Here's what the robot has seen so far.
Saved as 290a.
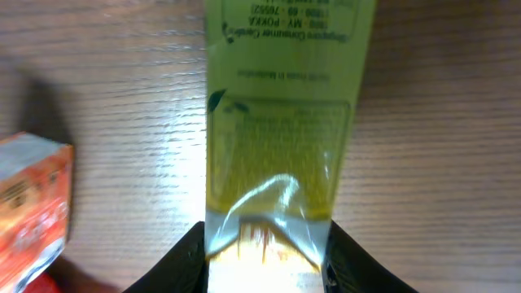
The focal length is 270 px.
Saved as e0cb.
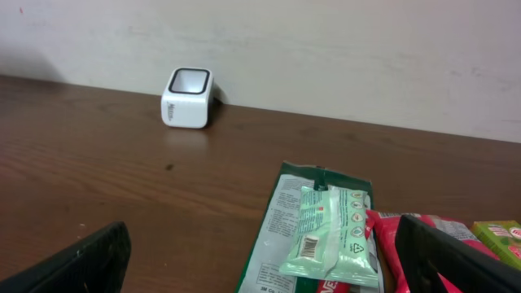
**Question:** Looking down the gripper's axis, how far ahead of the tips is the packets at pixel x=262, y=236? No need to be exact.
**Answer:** 0.15 meters

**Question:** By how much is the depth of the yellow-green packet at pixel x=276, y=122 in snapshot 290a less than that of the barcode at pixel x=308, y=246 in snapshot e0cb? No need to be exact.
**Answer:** 0.20 meters

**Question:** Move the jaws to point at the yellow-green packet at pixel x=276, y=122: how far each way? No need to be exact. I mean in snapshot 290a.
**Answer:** Right by 0.00 meters and up by 0.05 meters

